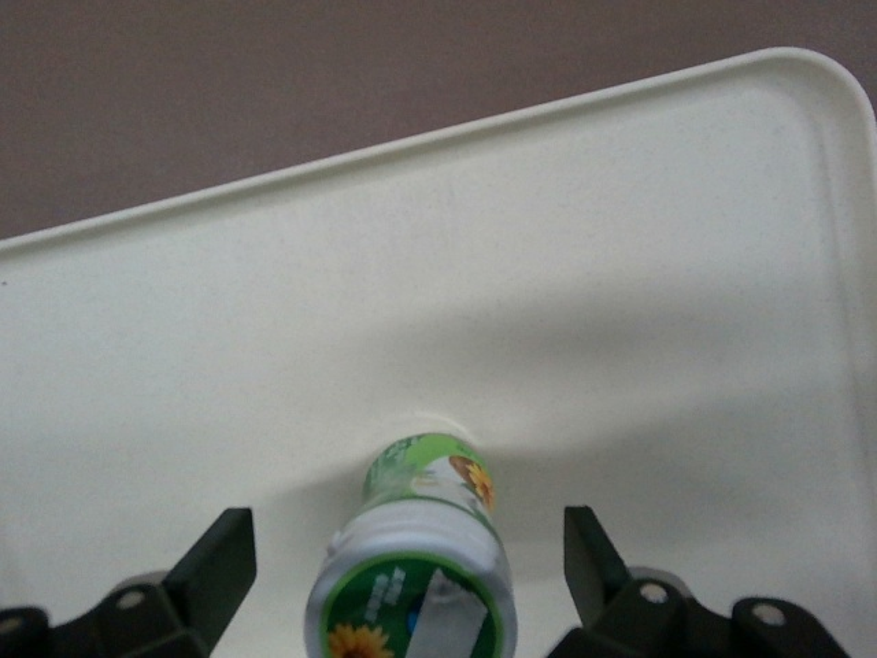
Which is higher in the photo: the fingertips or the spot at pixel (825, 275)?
The spot at pixel (825, 275) is higher in the photo.
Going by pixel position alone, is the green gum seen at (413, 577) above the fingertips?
No.
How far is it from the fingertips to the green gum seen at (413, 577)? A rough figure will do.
1 inch.
